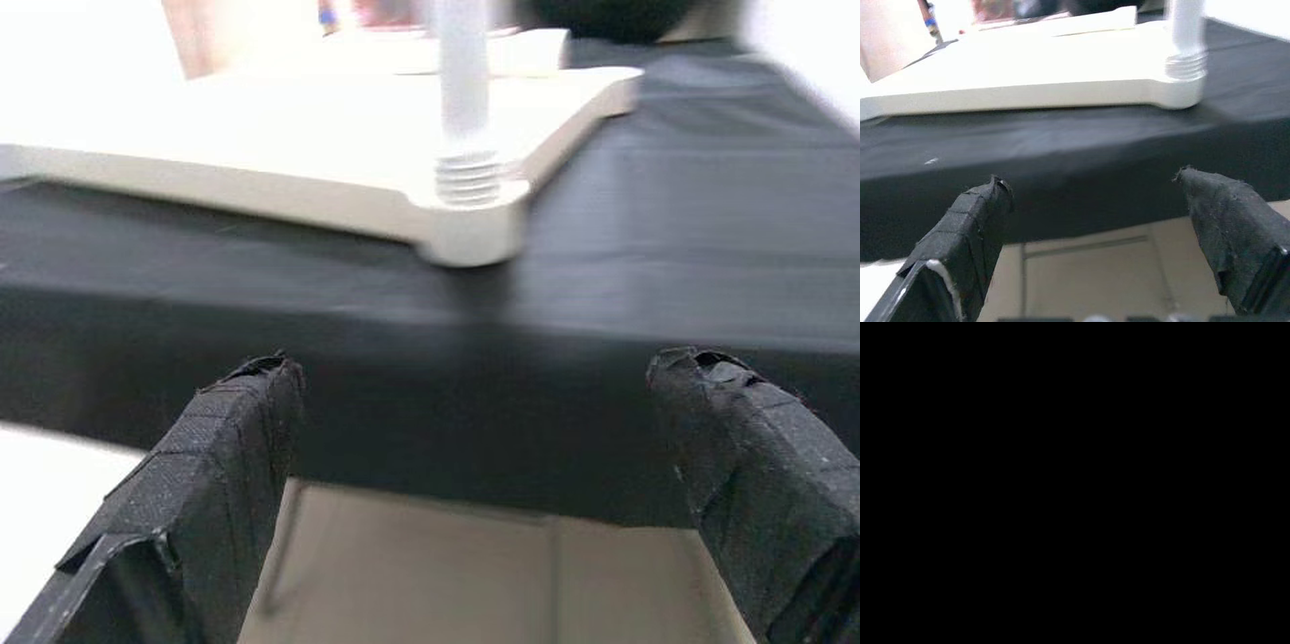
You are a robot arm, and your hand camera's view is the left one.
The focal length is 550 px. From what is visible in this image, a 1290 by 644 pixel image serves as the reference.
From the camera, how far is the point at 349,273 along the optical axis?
281mm

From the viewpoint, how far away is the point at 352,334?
0.25 metres

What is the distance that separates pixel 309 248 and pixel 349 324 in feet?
0.24

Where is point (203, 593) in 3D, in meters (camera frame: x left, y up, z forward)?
(0.028, -0.033, 0.066)

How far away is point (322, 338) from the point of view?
258 mm

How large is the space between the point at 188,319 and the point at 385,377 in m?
0.11

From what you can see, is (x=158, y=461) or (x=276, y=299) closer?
(x=158, y=461)

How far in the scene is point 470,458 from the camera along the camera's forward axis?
0.26 meters

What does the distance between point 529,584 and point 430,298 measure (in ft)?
2.48

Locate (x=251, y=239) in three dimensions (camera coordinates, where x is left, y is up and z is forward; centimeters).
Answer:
(10.8, 4.6, 32.2)

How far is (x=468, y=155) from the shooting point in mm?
256

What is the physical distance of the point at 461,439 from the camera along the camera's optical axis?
25.7 centimetres

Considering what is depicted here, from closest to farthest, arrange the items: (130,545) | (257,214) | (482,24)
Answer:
(130,545) < (482,24) < (257,214)

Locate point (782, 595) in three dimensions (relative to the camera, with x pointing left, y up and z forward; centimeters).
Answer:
(-4.3, -3.5, 6.9)

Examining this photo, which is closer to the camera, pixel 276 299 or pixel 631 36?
pixel 276 299

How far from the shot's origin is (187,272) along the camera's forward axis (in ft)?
0.95

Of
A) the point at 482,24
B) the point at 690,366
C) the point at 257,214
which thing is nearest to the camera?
the point at 690,366

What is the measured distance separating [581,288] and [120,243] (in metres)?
0.27

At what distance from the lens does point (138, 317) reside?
28.4 cm

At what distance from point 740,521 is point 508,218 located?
8.01 inches

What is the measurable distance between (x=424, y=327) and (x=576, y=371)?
6.9 centimetres

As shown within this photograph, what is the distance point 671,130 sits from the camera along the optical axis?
477 mm
